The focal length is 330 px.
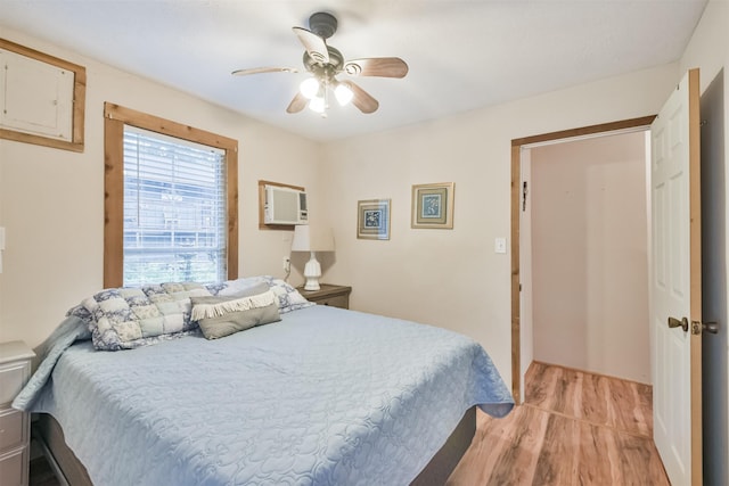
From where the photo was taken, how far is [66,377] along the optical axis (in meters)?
1.51

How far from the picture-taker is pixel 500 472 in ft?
5.93

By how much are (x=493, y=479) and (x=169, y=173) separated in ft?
9.49

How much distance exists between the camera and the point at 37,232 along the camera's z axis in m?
1.86

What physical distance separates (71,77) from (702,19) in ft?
11.1

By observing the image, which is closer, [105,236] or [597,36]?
[597,36]

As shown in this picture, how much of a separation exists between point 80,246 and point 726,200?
3.27m

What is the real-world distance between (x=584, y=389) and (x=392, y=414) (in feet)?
8.24

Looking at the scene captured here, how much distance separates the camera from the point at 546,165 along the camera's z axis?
3.34 metres

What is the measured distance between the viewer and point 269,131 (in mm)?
3191

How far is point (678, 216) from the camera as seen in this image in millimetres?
1515

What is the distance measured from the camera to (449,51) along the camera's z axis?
75.7 inches

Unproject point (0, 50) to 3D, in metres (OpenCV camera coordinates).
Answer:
(-1.90, -1.00, 1.72)

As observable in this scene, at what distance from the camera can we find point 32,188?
1844 mm

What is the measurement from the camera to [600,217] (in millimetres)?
3080

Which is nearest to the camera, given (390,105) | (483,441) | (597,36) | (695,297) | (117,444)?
(117,444)

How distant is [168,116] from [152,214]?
28.7 inches

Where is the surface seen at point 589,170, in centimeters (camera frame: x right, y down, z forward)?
(212, -69, 312)

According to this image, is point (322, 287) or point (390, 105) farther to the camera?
point (322, 287)

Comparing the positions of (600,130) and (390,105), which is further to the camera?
(390,105)

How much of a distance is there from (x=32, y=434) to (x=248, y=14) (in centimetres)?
257

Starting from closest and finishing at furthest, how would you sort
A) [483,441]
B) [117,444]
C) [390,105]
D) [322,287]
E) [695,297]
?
[117,444], [695,297], [483,441], [390,105], [322,287]

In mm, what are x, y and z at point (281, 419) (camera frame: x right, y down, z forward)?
(-263, 563, 1054)
